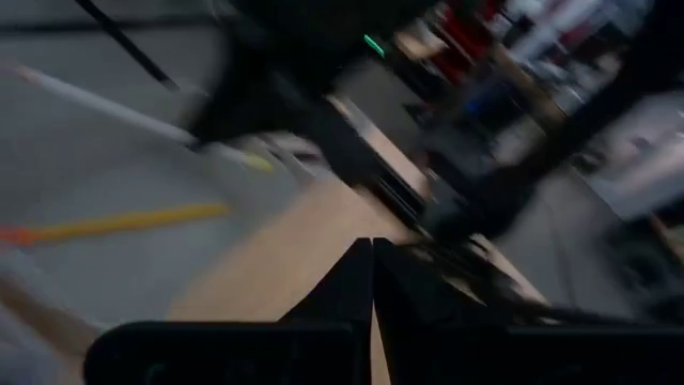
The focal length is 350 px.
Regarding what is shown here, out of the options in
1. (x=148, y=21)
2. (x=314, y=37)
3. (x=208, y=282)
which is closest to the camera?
(x=314, y=37)

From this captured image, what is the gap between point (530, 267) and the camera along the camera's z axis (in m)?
2.98

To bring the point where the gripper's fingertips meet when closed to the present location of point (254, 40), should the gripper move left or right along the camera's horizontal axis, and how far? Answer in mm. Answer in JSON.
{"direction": "left", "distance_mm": 63}

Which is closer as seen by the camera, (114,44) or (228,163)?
(228,163)

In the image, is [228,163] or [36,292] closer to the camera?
[36,292]

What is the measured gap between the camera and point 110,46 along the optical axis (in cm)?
147.1

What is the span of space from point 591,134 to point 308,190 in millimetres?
345

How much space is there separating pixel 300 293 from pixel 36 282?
0.21 m

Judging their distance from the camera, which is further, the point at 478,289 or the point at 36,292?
the point at 478,289

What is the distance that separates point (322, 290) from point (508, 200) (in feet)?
1.54

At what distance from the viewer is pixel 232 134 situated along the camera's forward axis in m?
0.22

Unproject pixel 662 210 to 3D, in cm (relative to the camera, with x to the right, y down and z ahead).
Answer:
(401.1, 18.3, 431.9)

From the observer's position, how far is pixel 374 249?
9.4cm

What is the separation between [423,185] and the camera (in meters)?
0.66

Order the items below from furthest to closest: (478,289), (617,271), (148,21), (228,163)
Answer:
1. (617,271)
2. (148,21)
3. (478,289)
4. (228,163)

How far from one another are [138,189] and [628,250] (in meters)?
5.56

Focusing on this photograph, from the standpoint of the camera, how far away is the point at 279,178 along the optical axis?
393 millimetres

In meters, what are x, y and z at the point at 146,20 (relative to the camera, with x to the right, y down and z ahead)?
(-0.983, -0.871, 1.707)

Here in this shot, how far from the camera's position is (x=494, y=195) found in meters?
0.49

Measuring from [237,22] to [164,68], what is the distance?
166.4 cm

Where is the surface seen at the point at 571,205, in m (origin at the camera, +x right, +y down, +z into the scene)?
(2.923, 0.132, 4.417)

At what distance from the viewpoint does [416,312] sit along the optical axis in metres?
0.06

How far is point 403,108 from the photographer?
10.062ft

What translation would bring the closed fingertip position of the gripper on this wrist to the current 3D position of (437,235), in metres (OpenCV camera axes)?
(0.140, 0.045, 0.446)

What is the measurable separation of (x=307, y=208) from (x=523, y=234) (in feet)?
11.00

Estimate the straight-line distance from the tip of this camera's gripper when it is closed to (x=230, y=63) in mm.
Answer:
166

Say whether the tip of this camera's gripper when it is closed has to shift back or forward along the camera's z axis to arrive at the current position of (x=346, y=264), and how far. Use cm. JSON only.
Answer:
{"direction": "back", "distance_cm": 2.6}
